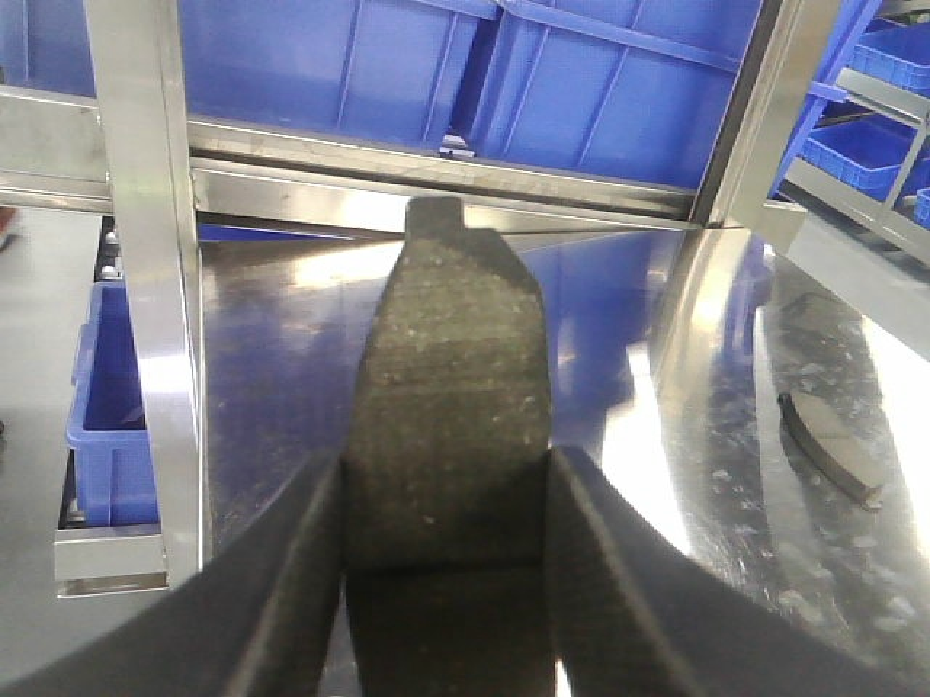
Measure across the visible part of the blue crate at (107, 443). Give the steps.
True size ≈ 29.7 cm
Edges: (88, 312), (120, 524)
Size in the image = √((120 - 88)² + (524 - 312)²) = 214 px
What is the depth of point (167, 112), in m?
0.586
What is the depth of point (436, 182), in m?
0.763
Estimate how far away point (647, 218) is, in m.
0.847
